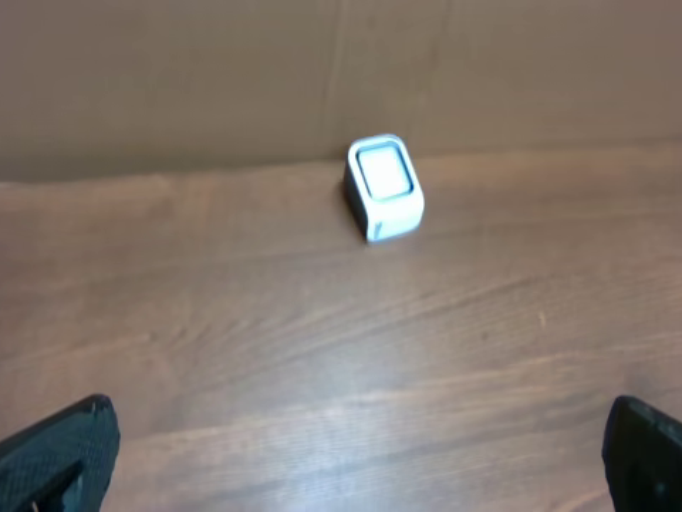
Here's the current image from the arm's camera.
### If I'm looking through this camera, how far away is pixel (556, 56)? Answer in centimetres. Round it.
67

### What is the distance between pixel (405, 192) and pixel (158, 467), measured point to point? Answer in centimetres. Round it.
45

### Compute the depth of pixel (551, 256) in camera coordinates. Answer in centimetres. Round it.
71

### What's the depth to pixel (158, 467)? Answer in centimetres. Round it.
49

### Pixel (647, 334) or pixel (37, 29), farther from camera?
pixel (647, 334)

